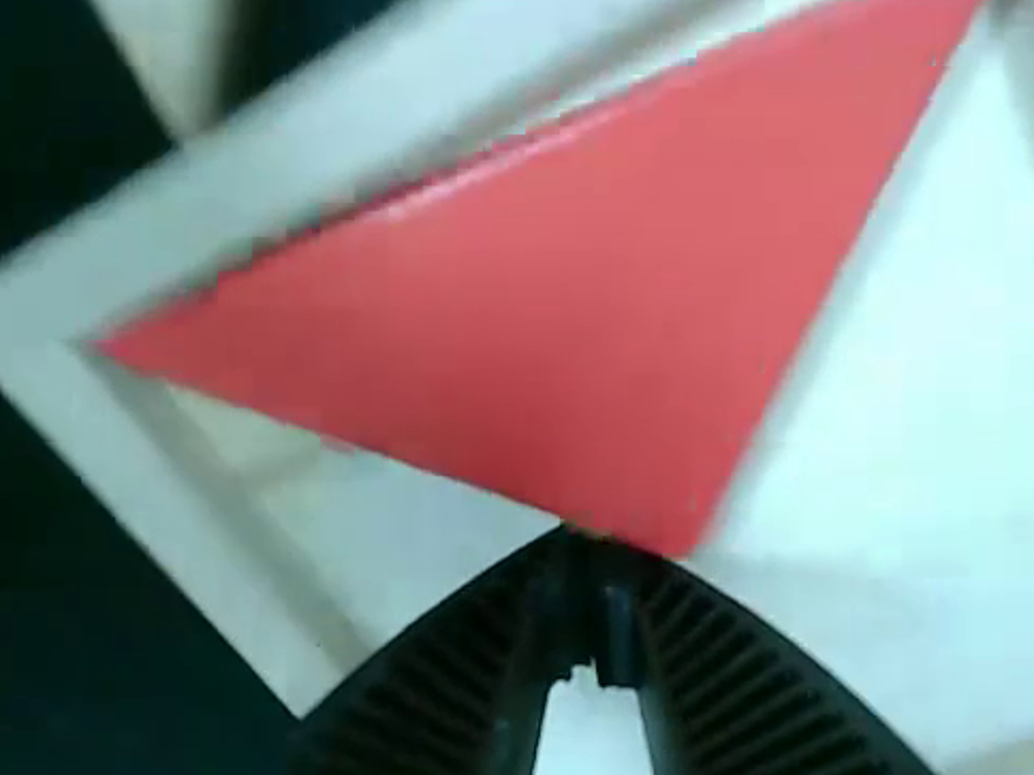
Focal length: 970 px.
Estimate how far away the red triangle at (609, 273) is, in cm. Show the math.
True span ≈ 5.4 cm
Edge pixels: (544, 126), (715, 513)
Apparent span = √((715 − 544)² + (513 − 126)²) = 423 px
Distance = focal length × true span ÷ apparent span = 970 × 5.4 ÷ 423 = 12.4 cm
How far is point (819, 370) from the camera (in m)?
0.122
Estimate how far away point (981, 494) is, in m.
0.129
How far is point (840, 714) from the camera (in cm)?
9.5
